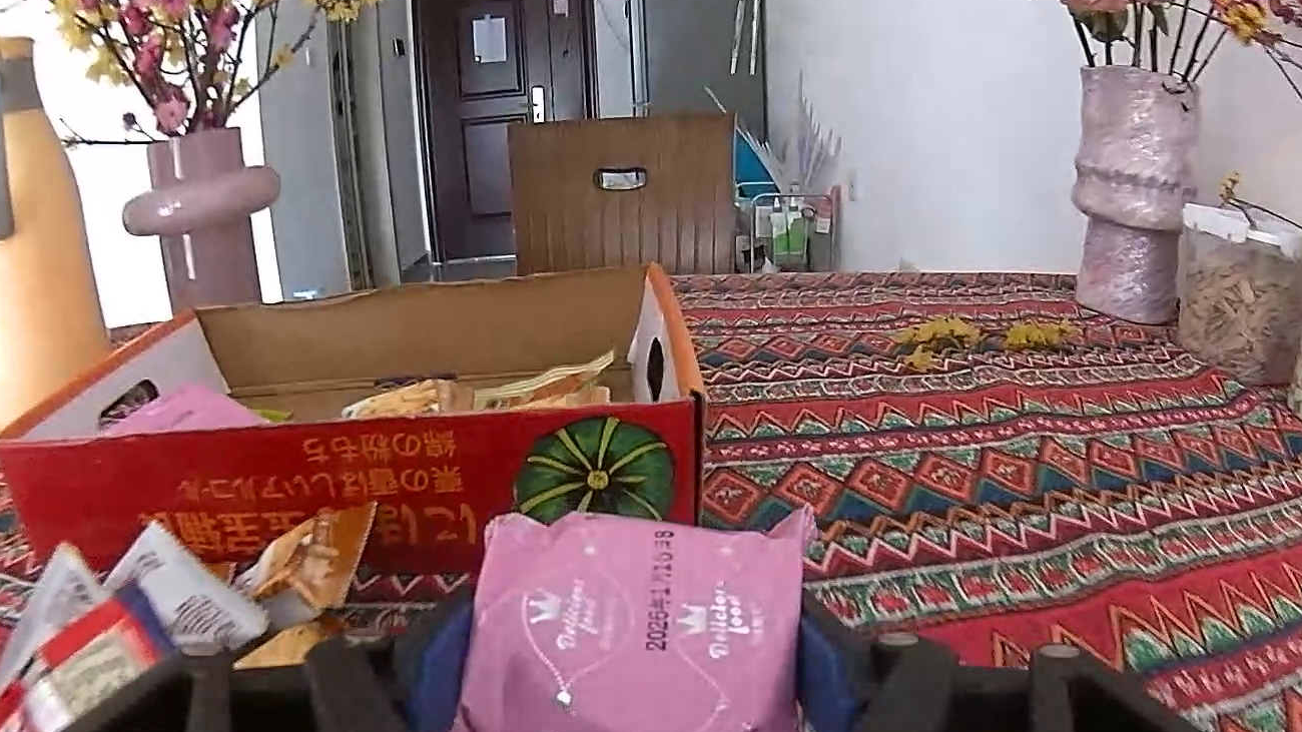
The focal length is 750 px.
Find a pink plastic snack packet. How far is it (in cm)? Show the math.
Location: (632, 651)
Endpoints: (464, 665), (794, 664)
Apparent size = √((794 − 464)² + (665 − 664)²) = 330 px
Real size ≈ 5.2 cm
Distance from the camera = focal length × real size / apparent size = 750 × 5.2 / 330 = 11.8 cm
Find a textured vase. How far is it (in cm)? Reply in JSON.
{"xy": [1139, 118], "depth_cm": 50.2}
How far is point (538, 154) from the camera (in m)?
1.22
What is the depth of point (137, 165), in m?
2.19
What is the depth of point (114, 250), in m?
2.32
